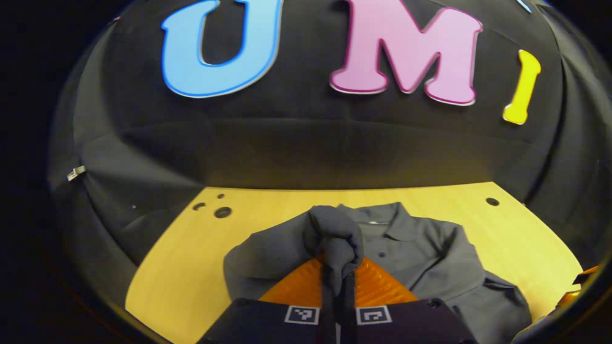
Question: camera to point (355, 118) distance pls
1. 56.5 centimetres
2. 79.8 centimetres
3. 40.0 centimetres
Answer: 3

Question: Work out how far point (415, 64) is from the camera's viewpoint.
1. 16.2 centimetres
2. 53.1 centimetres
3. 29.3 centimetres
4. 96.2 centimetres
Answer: 3

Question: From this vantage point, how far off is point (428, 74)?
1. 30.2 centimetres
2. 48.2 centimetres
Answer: 1

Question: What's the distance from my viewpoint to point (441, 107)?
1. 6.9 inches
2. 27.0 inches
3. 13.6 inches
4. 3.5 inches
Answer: 3

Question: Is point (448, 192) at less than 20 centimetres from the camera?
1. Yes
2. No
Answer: 2

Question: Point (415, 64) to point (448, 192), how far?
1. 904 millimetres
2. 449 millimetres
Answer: 2

